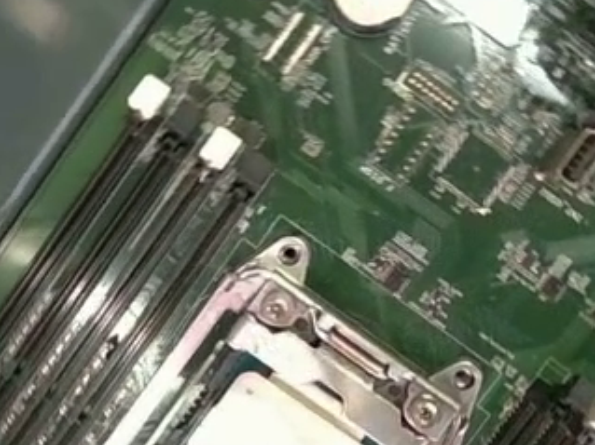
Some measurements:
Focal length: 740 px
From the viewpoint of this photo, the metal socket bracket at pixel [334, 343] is 19 centimetres away.
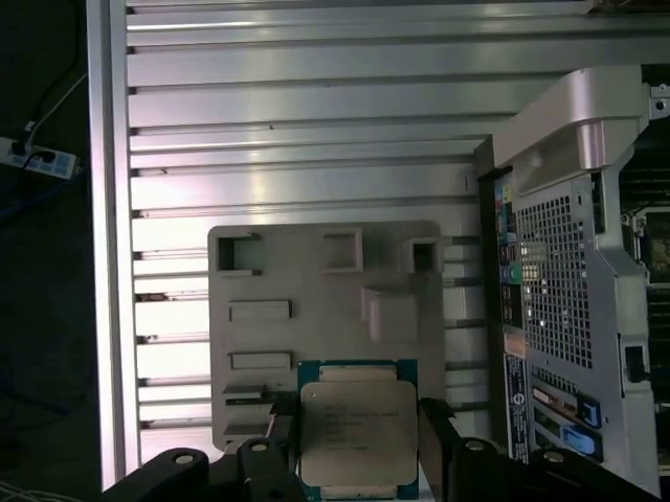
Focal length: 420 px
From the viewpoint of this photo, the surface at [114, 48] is 39 centimetres away.
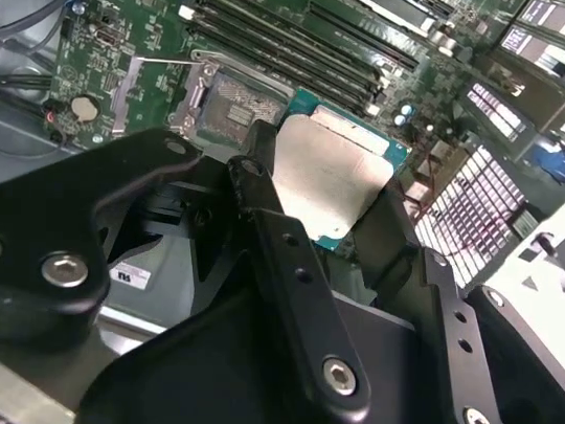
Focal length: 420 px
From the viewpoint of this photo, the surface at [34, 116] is 36 centimetres away.
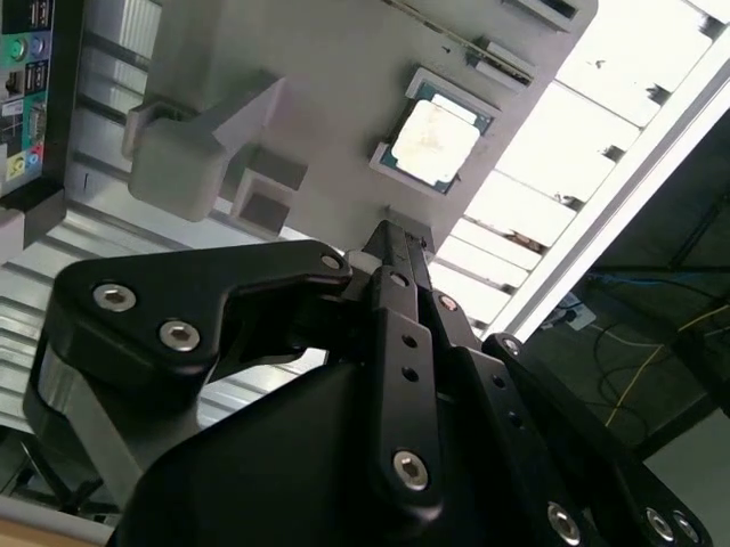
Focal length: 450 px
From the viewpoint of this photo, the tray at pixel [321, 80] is 27 centimetres away.
